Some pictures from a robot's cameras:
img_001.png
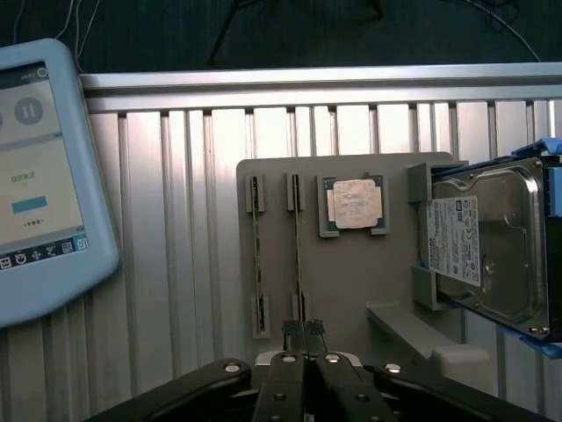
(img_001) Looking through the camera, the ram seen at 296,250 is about 0.315 m away.
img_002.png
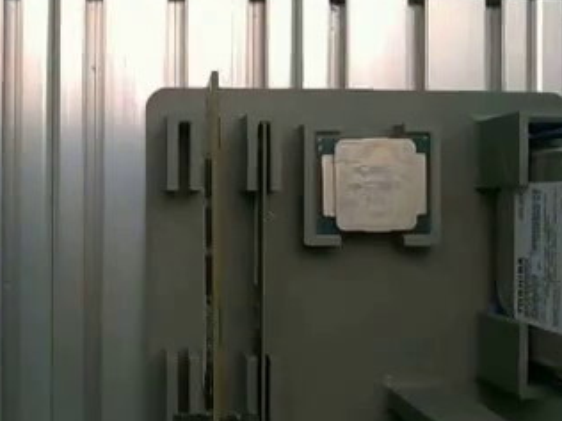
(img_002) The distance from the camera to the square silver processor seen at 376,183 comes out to 0.334 m.
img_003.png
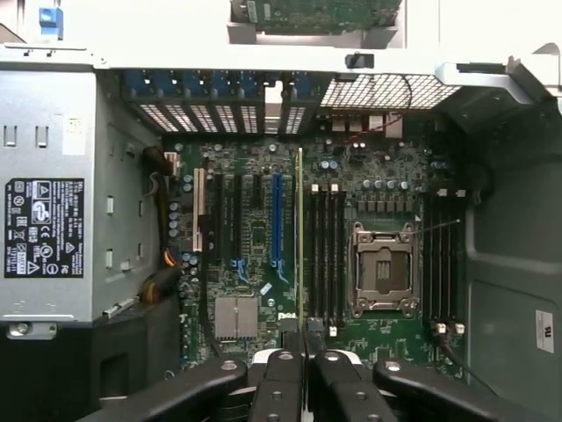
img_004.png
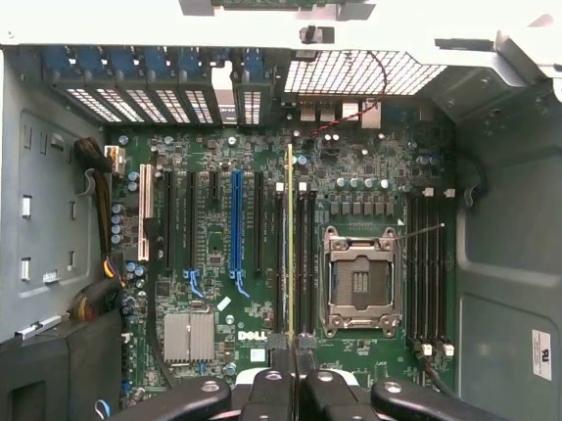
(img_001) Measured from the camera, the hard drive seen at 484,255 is 0.226 m away.
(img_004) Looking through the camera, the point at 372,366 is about 0.360 m away.
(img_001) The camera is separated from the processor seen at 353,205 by 0.311 m.
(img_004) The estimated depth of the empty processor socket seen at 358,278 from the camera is 0.360 m.
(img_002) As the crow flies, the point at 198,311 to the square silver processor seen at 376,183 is 0.102 m.
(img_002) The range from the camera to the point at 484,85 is 0.369 m.
